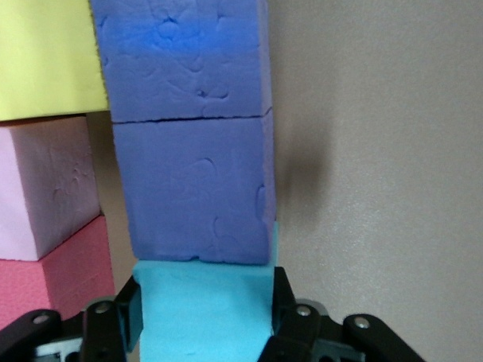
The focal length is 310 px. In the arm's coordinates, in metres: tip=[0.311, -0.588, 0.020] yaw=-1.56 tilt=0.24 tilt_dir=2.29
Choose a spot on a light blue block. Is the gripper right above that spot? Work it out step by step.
Light blue block: at (204, 314)
Going straight down, the gripper lands at: (211, 291)
Gap right in the image ≈ 0.005 m (measured parallel to the ground, though from here the point appears left of the landing spot)
Gap up in the image ≈ 0.008 m (measured parallel to the ground, though from here the point appears below the landing spot)
Image right, in the arm's axes = (cos(yaw), sin(yaw)) = (cos(-1.56), sin(-1.56)) = (0.011, -1.000)
Image up, in the arm's axes = (-sin(yaw), cos(yaw)) = (1.000, 0.011)
Move = gap right × image right + gap up × image up = 0.005 × (0.011, -1.000) + 0.008 × (1.000, 0.011) = (0.008, -0.005) m
Target = tip + move = (0.311, -0.588) + (0.008, -0.005) = (0.319, -0.593) m
Length of the move = √(0.008² + (-0.005)²) = 0.009 m
Lined up (within 0.02 m)? 0.009 < 0.02, so yes
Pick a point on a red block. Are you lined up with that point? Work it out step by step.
Red block: at (18, 294)
Going straight down, the gripper lands at: (211, 291)
Gap right in the image ≈ -0.086 m
Gap up in the image ≈ 0.012 m
Image right, in the arm's axes = (cos(yaw), sin(yaw)) = (cos(-1.56), sin(-1.56)) = (0.011, -1.000)
Image up, in the arm's axes = (-sin(yaw), cos(yaw)) = (1.000, 0.011)
Move = gap right × image right + gap up × image up = -0.086 × (0.011, -1.000) + 0.012 × (1.000, 0.011) = (0.011, 0.086) m
Target = tip + move = (0.311, -0.588) + (0.011, 0.086) = (0.322, -0.502) m
Length of the move = √(0.011² + 0.086²) = 0.087 m
Lined up (within 0.02 m)? 0.087 ≥ 0.02, so no
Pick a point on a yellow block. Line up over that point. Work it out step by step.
Yellow block: at (33, 48)
Going straight down, the gripper lands at: (211, 291)
Gap right in the image ≈ -0.056 m
Gap up in the image ≈ 0.120 m
Image right, in the arm's axes = (cos(yaw), sin(yaw)) = (cos(-1.56), sin(-1.56)) = (0.011, -1.000)
Image up, in the arm's axes = (-sin(yaw), cos(yaw)) = (1.000, 0.011)
Move = gap right × image right + gap up × image up = -0.056 × (0.011, -1.000) + 0.120 × (1.000, 0.011) = (0.119, 0.057) m
Target = tip + move = (0.311, -0.588) + (0.119, 0.057) = (0.430, -0.531) m
Length of the move = √(0.119² + 0.057²) = 0.132 m
Lined up before the move (within 0.02 m)? 0.132 ≥ 0.02, so no
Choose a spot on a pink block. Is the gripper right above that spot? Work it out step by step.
Pink block: at (33, 187)
Going straight down, the gripper lands at: (211, 291)
Gap right in the image ≈ -0.073 m
Gap up in the image ≈ 0.063 m
Image right, in the arm's axes = (cos(yaw), sin(yaw)) = (cos(-1.56), sin(-1.56)) = (0.011, -1.000)
Image up, in the arm's axes = (-sin(yaw), cos(yaw)) = (1.000, 0.011)
Move = gap right × image right + gap up × image up = -0.073 × (0.011, -1.000) + 0.063 × (1.000, 0.011) = (0.062, 0.074) m
Target = tip + move = (0.311, -0.588) + (0.062, 0.074) = (0.373, -0.514) m
Length of the move = √(0.062² + 0.074²) = 0.097 m
Lined up (within 0.02 m)? 0.097 ≥ 0.02, so no
